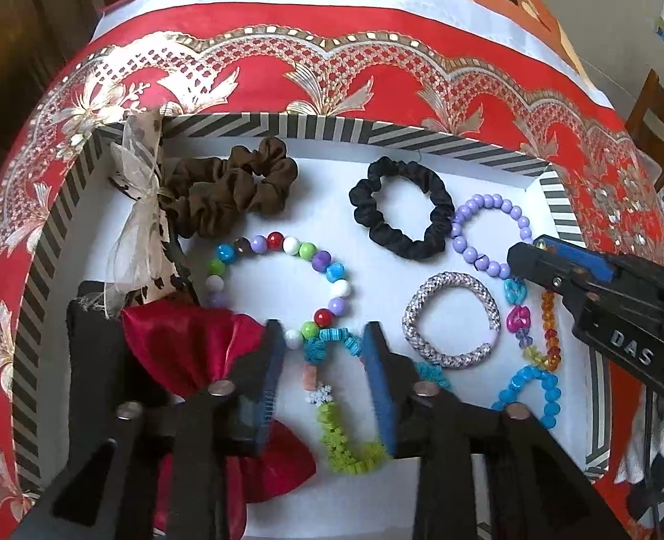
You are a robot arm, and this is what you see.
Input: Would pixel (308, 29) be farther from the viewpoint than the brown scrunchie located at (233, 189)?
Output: yes
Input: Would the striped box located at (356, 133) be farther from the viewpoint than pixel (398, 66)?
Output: no
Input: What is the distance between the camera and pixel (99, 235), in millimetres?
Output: It's 152 millimetres away.
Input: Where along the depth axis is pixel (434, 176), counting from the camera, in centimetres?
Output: Its depth is about 18.0 centimetres.
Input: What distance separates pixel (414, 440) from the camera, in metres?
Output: Pixel (414, 440) sits about 0.068 metres away.
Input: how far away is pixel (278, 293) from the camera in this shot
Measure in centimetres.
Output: Somewhere near 15.7 centimetres.
